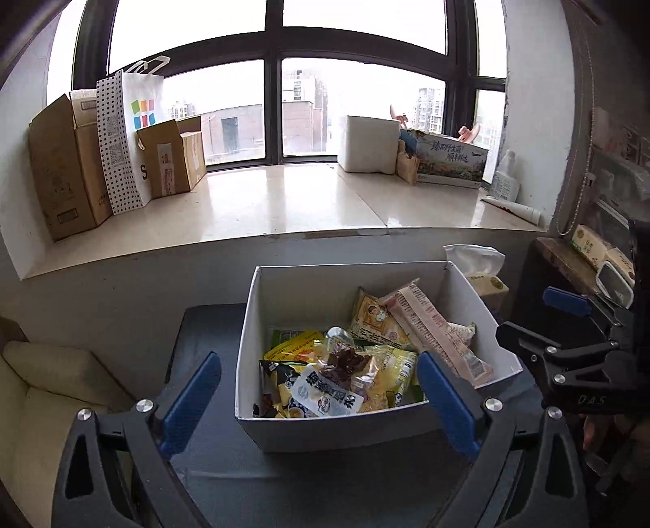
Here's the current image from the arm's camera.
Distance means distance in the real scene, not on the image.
point-to-point distance pixel (398, 276)–pixel (174, 130):
61.4 cm
nearer the camera, pixel (338, 243) or pixel (157, 117):
Pixel (338, 243)
true distance pixel (477, 425) to pixel (148, 281):
47.9 cm
pixel (477, 425)/pixel (174, 130) closer to camera:
Pixel (477, 425)
spatial distance pixel (157, 117) to pixel (338, 243):
73.1 cm
pixel (398, 276) range from camera:
34.5 cm
